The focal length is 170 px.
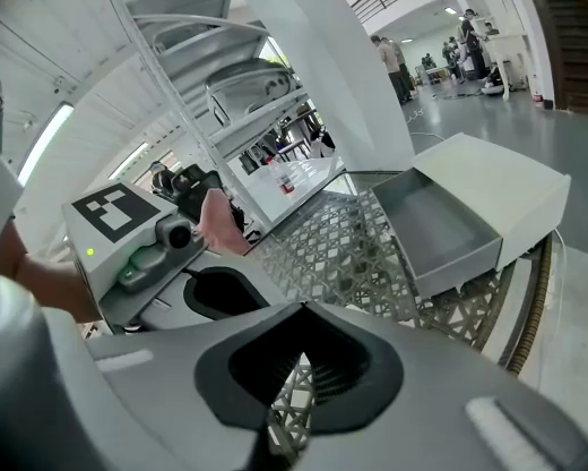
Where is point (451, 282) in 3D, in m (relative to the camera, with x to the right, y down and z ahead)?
(0.197, 0.065, 0.165)

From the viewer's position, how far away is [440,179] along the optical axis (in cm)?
22.2

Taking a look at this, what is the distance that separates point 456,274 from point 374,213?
0.254 meters

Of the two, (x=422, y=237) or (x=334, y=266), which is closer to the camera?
(x=422, y=237)

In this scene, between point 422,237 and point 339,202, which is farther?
point 339,202

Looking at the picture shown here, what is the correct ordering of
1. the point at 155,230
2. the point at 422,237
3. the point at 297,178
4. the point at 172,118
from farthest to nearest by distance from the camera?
the point at 172,118
the point at 297,178
the point at 422,237
the point at 155,230

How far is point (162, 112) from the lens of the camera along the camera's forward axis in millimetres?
2562

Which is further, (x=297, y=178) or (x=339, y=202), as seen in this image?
(x=297, y=178)

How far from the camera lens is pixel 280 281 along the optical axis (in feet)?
1.362

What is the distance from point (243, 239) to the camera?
1255 millimetres

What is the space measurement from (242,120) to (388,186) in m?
0.596

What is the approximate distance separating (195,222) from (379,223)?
5.177 feet

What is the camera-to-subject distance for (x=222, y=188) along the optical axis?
63.53 inches

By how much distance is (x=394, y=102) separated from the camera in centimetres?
48.5

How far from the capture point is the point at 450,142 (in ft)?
0.783

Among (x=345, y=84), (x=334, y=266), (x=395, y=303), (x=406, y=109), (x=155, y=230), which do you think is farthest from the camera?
(x=406, y=109)

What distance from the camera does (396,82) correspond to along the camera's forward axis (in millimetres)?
2361

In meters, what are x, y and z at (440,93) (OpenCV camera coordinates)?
(2.786, -2.681, 1.933)

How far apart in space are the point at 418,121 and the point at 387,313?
2517 mm

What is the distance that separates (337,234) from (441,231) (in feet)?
0.760

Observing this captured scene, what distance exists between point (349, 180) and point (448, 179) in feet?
1.264

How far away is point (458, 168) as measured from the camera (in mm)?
201

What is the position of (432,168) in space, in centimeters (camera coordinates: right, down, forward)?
(25.9, -12.2, 24.6)
